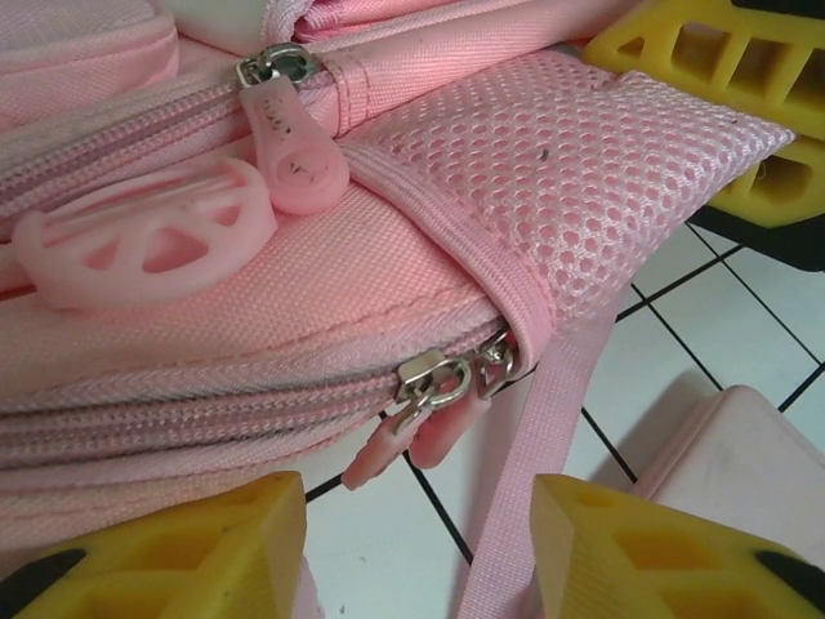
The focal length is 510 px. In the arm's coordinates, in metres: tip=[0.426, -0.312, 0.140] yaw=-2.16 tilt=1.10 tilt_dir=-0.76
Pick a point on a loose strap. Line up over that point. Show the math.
Loose strap: pixel (548, 413)
Spot straight below the gripper: (314, 584)
Gap right in the image ≈ 0.107 m
Gap up in the image ≈ 0.080 m
Image right, in the arm's axes = (cos(yaw), sin(yaw)) = (cos(-2.16), sin(-2.16)) = (-0.556, -0.831)
Image up, in the arm's axes = (-sin(yaw), cos(yaw)) = (0.831, -0.556)
Move = gap right × image right + gap up × image up = 0.107 × (-0.556, -0.831) + 0.080 × (0.831, -0.556) = (0.007, -0.133) m
Target = tip + move = (0.426, -0.312) + (0.007, -0.133) = (0.433, -0.445) m
Length of the move = √(0.007² + (-0.133)²) = 0.133 m
Lined up before the move (within 0.02 m)? 0.133 ≥ 0.02, so no
